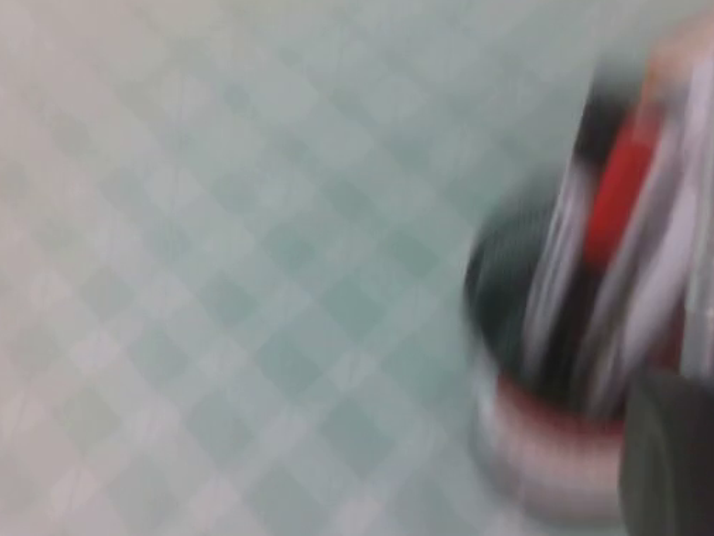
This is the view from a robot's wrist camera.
The holder seen at [560, 391] sits 30cm from the camera.
The spot at [2, 320] sits 45cm from the camera.
The spot at [670, 27] sits 50cm from the camera.
The spot at [299, 460] sits 38cm from the camera.
The spot at [146, 257] sits 47cm from the camera.
The spot at [302, 329] sits 42cm from the camera.
The nearer to the camera, of the spot at [563, 208] and the spot at [519, 521], is the spot at [563, 208].
A straight line from the spot at [146, 257] to the spot at [670, 27] would be 33cm long.
